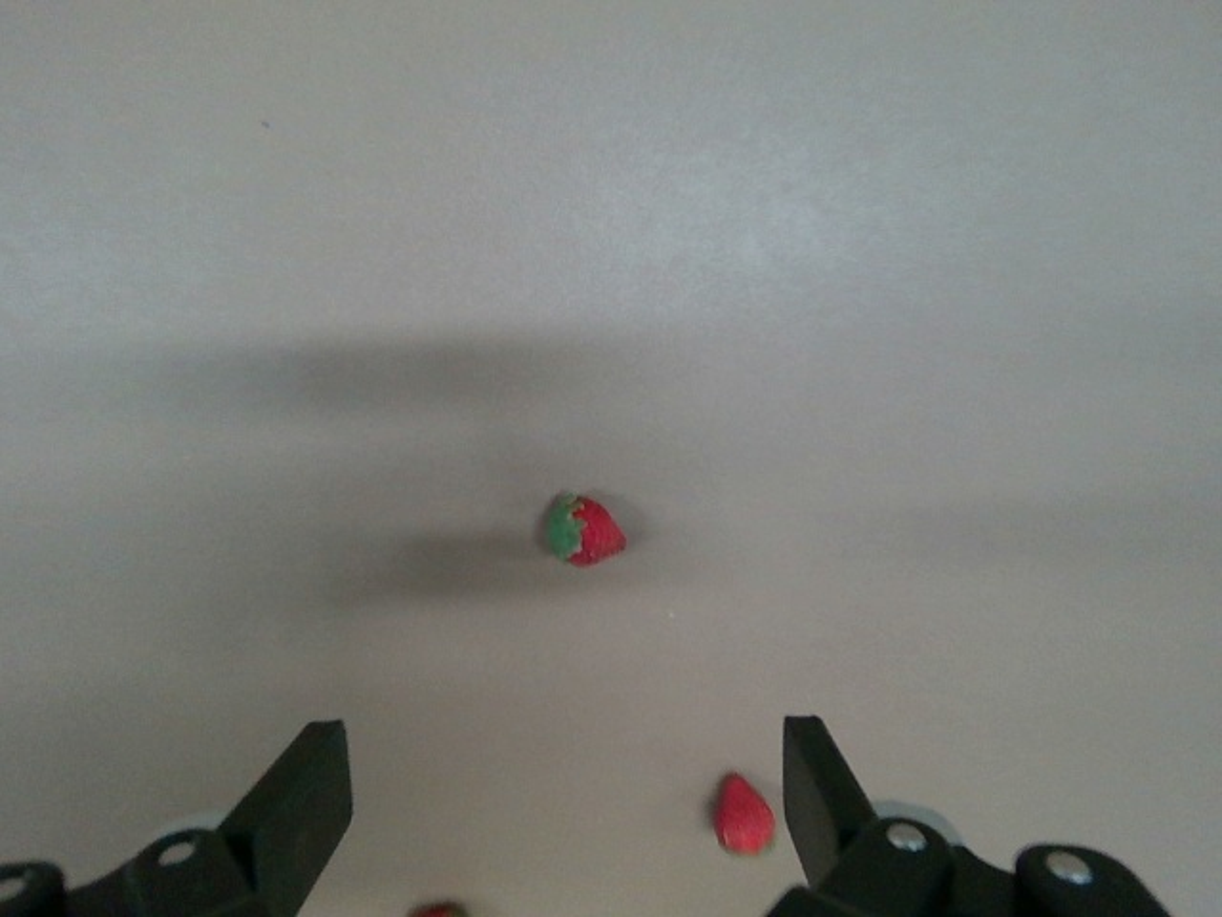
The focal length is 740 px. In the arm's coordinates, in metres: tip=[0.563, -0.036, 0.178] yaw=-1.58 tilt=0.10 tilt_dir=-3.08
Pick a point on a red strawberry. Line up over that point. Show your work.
Red strawberry: pixel (745, 822)
Going straight down, the gripper lands at: (584, 515)
Error right in the image ≈ 0.076 m
Error up in the image ≈ -0.160 m
Image right, in the arm's axes = (cos(yaw), sin(yaw)) = (cos(-1.58), sin(-1.58)) = (-0.009, -1.000)
Image up, in the arm's axes = (-sin(yaw), cos(yaw)) = (1.000, -0.009)
Move = error right × image right + error up × image up = 0.076 × (-0.009, -1.000) + (-0.160) × (1.000, -0.009) = (-0.161, -0.075) m
Target = tip + move = (0.563, -0.036) + (-0.161, -0.075) = (0.402, -0.111) m
Length of the move = √((-0.161)² + (-0.075)²) = 0.178 m
Lined up before the move (within 0.02 m)? 0.178 ≥ 0.02, so no
